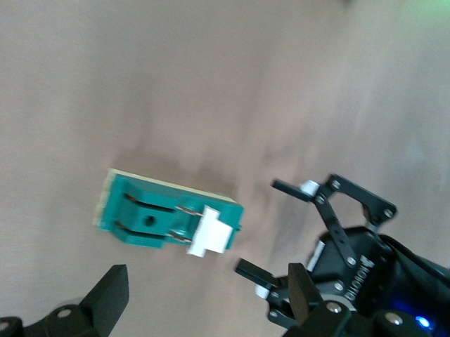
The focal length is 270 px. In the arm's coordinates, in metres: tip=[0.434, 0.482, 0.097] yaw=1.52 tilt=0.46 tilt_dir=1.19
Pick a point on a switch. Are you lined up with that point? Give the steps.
Switch: at (161, 215)
Where the gripper would land: (178, 224)
Error right in the picture ≈ -0.016 m
Error up in the picture ≈ 0.016 m
Picture right, in the arm's axes = (cos(yaw), sin(yaw)) = (cos(1.52), sin(1.52)) = (0.051, 0.999)
Picture up, in the arm's axes = (-sin(yaw), cos(yaw)) = (-0.999, 0.051)
Move = error right × picture right + error up × picture up = -0.016 × (0.051, 0.999) + 0.016 × (-0.999, 0.051) = (-0.017, -0.015) m
Target = tip + move = (0.434, 0.482) + (-0.017, -0.015) = (0.417, 0.467) m
Distance to move = √((-0.017)² + (-0.015)²) = 0.023 m
Lined up (within 0.02 m)? 0.023 ≥ 0.02, so no
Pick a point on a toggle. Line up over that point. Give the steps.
Toggle: at (209, 236)
Where the gripper would land: (178, 224)
Error right in the picture ≈ 0.027 m
Error up in the picture ≈ -0.019 m
Picture right, in the arm's axes = (cos(yaw), sin(yaw)) = (cos(1.52), sin(1.52)) = (0.051, 0.999)
Picture up, in the arm's axes = (-sin(yaw), cos(yaw)) = (-0.999, 0.051)
Move = error right × picture right + error up × picture up = 0.027 × (0.051, 0.999) + (-0.019) × (-0.999, 0.051) = (0.020, 0.026) m
Target = tip + move = (0.434, 0.482) + (0.020, 0.026) = (0.454, 0.508) m
Distance to move = √(0.020² + 0.026²) = 0.033 m
Lined up before moving (within 0.02 m)? 0.033 ≥ 0.02, so no
